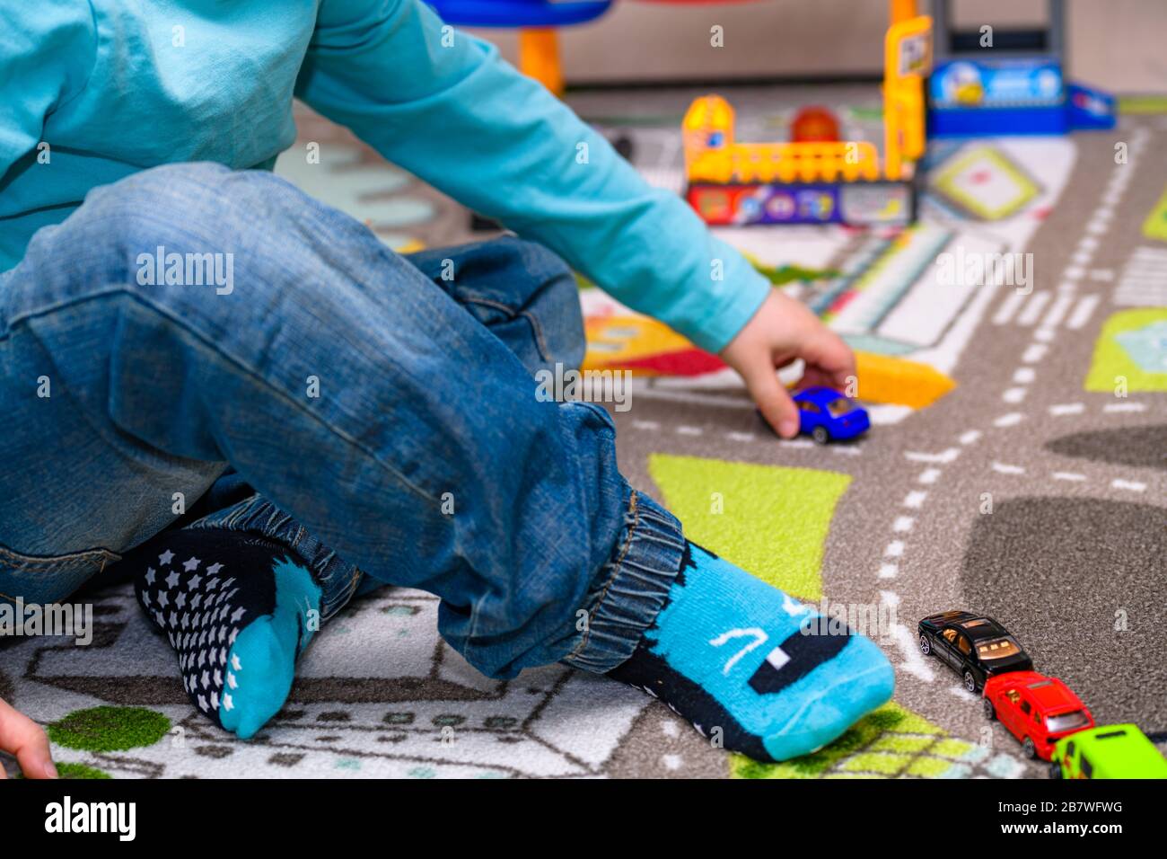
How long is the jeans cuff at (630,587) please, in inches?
around 3.5 inches

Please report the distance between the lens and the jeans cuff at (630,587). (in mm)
around 1104 millimetres

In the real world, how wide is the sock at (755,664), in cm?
around 8.2 centimetres

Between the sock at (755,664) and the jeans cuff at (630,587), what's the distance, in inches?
around 2.9 inches

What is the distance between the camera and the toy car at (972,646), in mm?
around 1141 millimetres

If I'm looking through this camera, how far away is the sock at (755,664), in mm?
around 1106 millimetres

